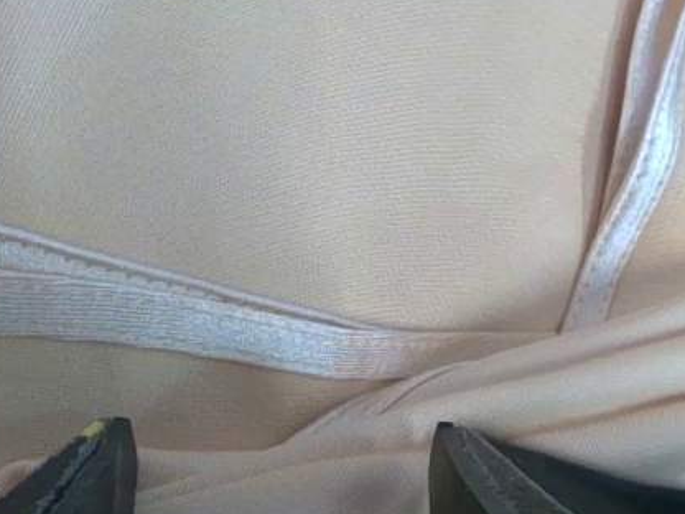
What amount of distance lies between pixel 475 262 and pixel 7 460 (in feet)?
0.299

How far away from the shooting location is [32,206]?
143 millimetres

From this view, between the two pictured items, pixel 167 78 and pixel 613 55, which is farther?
pixel 613 55

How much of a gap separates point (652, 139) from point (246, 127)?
9.4 cm

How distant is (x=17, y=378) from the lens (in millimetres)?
143

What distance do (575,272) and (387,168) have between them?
5.1cm

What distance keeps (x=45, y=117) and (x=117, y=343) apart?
3.3 cm

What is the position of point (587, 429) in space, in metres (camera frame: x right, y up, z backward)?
(0.042, -0.030, -0.185)

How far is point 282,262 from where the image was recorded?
16.9 centimetres

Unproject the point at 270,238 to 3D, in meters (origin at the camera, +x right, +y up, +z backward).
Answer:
(-0.011, 0.003, -0.167)

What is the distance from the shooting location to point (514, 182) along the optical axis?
0.201m

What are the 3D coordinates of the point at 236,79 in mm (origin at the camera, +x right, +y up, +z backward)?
(-16, 26, -162)

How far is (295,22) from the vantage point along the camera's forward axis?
0.552 feet

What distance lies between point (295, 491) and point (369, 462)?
0.014 metres

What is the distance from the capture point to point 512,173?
201 mm

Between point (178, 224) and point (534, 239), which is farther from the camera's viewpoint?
point (534, 239)

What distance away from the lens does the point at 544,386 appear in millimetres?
184

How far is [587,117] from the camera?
0.696 ft

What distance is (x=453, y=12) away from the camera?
18.9 centimetres

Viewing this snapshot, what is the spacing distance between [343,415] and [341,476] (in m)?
0.011
